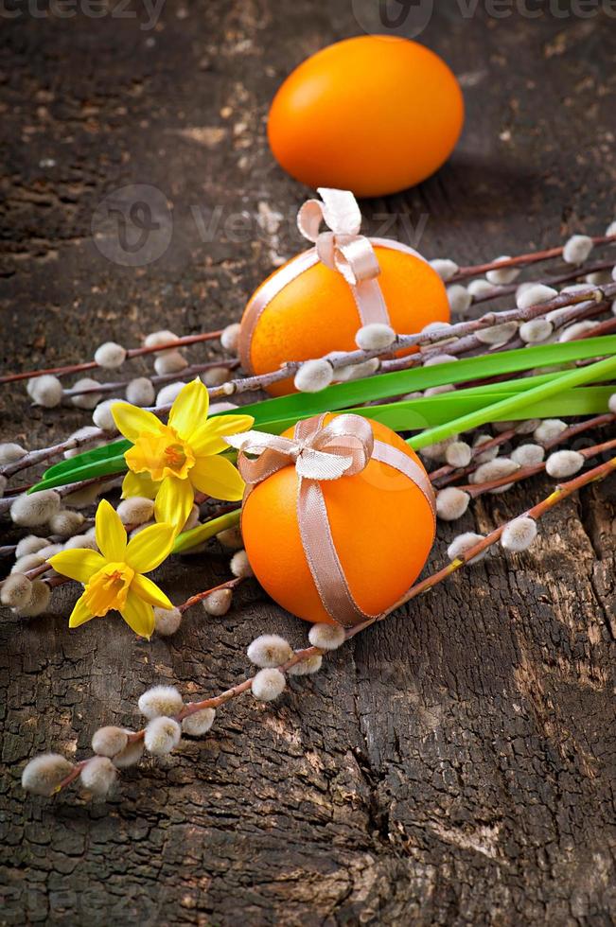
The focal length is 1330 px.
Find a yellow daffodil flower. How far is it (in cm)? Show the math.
Location: (180, 453)
Opposite edges: (182, 389), (182, 527)
Size in pixels = 527 − 389 = 138 px
Real size ≈ 3.5 cm
Distance = focal length × real size / size in pixels = 1330 × 3.5 / 138 = 33.7 cm
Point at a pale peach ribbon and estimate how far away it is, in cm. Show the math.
Location: (318, 467)
Opposite edges: (308, 418), (352, 626)
Size in pixels = √((352 − 308)² + (626 − 418)²) = 213 px
Real size ≈ 5.1 cm
Distance = focal length × real size / size in pixels = 1330 × 5.1 / 213 = 31.8 cm
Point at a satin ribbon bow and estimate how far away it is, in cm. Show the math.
Location: (308, 451)
Opposite edges: (237, 459), (372, 444)
Size in pixels = √((372 − 237)² + (459 − 444)²) = 136 px
Real size ≈ 3.3 cm
Distance = focal length × real size / size in pixels = 1330 × 3.3 / 136 = 32.3 cm
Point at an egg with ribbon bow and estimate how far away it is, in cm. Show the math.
Location: (335, 515)
Opposite edges: (297, 425), (377, 614)
Size in pixels = √((377 − 297)² + (614 − 425)²) = 205 px
Real size ≈ 5.0 cm
Distance = focal length × real size / size in pixels = 1330 × 5.0 / 205 = 32.4 cm
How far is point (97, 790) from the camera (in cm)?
30.3
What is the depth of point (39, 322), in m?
0.429
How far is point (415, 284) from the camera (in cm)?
37.3
